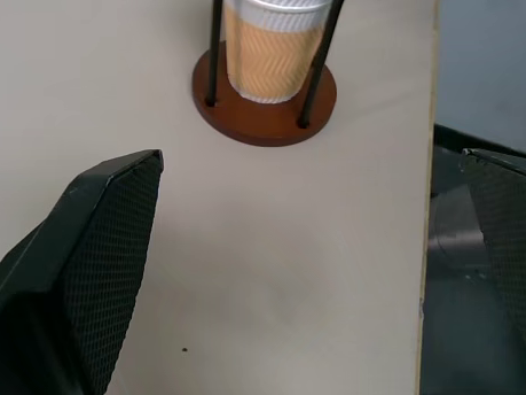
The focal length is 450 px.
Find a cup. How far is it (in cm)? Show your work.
Position in the image: (272, 41)
Opposite edges: (224, 35), (312, 58)
Apparent size = √((312 − 224)² + (58 − 35)²) = 91 px
True size ≈ 5.7 cm
Distance = focal length × true size / apparent size = 450 × 5.7 / 91 = 28.2 cm
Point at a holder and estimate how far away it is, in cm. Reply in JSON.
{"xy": [284, 123], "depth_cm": 31.0}
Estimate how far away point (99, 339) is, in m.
0.07
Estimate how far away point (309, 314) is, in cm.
24.1
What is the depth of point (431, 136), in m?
0.33
